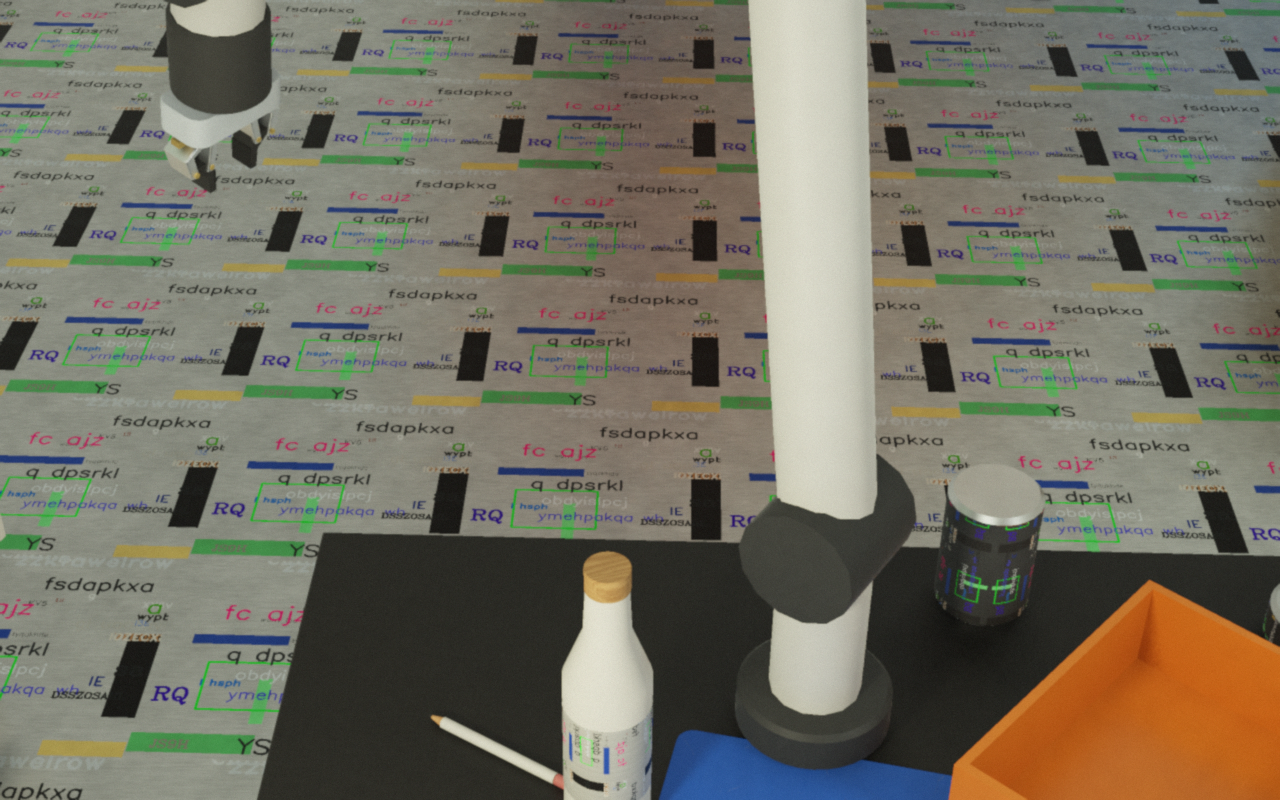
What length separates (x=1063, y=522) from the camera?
8.275ft

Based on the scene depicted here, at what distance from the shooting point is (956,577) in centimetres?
146.0

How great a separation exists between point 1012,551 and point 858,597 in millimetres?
192

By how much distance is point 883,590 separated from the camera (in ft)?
4.96

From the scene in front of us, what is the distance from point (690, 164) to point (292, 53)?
0.87 metres

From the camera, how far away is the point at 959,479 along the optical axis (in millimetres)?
1451

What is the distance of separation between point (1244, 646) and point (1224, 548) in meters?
1.16

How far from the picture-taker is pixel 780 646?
1.33 m

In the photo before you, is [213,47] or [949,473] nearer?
[213,47]

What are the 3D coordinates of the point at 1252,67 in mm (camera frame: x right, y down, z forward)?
(1181, -641, 3633)

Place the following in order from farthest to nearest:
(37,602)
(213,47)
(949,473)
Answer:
(949,473) → (37,602) → (213,47)

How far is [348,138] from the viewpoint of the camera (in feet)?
11.03

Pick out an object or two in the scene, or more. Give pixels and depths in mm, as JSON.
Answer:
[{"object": "bottle", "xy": [607, 693], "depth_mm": 1210}]

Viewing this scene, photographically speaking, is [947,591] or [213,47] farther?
[947,591]

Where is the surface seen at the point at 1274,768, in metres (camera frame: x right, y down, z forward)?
(0.456, 0.265, 1.355)

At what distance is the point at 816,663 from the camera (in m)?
1.32

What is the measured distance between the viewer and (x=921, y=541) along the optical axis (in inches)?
97.93

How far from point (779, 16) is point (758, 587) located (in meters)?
0.41
